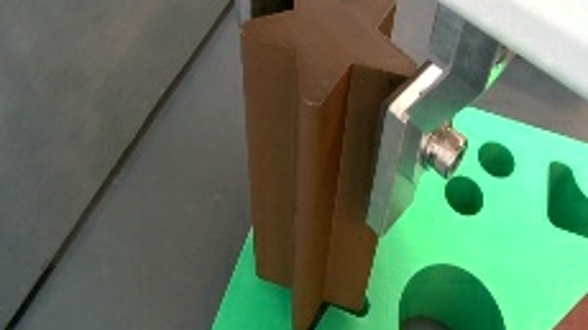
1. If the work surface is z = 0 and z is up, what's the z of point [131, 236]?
0 mm.
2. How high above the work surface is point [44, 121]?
42 mm.
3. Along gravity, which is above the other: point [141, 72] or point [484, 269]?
Point [484, 269].
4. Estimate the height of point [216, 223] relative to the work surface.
0 mm.
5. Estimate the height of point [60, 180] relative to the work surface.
22 mm.
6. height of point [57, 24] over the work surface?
64 mm.
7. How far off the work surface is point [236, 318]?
50 mm.
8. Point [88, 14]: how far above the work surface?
58 mm.
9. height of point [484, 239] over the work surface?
50 mm.
